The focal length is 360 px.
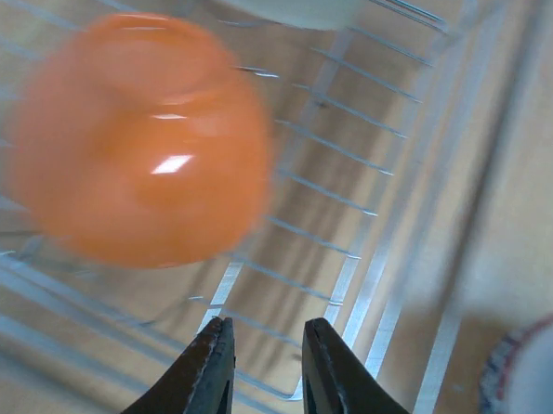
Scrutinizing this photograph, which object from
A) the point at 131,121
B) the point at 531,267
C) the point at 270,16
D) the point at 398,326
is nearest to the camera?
the point at 131,121

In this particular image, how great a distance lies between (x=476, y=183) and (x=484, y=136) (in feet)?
0.130

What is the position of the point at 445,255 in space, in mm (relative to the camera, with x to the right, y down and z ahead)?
(117, 34, 254)

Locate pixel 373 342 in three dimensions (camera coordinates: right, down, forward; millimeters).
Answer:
(62, 87, 234)

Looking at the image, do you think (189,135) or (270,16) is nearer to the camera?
(189,135)

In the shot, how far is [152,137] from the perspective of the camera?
0.121 m

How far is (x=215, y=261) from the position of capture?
23.5 cm

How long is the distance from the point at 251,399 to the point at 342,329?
7.1 cm

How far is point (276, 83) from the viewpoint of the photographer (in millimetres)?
272

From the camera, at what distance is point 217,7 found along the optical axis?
0.926ft

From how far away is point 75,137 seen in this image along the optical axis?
4.79 inches

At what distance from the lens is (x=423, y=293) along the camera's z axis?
0.805 feet

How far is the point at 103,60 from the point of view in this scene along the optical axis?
12.5 cm

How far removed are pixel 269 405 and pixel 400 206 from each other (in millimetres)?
157

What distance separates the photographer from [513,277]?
256 mm

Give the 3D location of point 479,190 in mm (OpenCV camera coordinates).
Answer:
(148, -12, 269)

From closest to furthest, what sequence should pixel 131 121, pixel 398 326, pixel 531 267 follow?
pixel 131 121
pixel 398 326
pixel 531 267

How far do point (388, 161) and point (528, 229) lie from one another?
112 millimetres

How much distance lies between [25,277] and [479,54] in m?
0.371

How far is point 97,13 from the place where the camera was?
26.9 cm

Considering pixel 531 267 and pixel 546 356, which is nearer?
pixel 546 356

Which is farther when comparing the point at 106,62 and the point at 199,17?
the point at 199,17

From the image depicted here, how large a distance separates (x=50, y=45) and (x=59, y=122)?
18.5 cm
